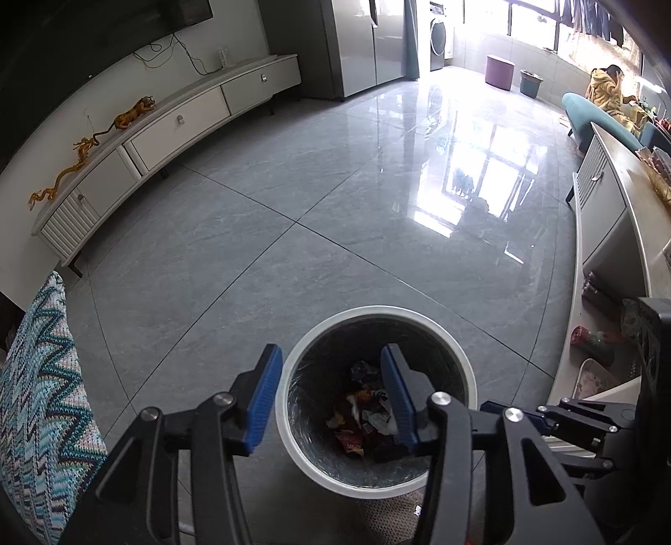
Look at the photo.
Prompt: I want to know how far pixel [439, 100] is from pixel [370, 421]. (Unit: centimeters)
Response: They're about 190.5 cm apart.

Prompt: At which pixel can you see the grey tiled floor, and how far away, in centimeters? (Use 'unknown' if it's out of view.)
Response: [293, 251], 73.5 cm

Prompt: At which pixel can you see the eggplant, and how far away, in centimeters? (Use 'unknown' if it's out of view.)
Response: unknown

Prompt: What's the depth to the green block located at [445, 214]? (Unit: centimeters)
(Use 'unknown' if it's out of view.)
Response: unknown

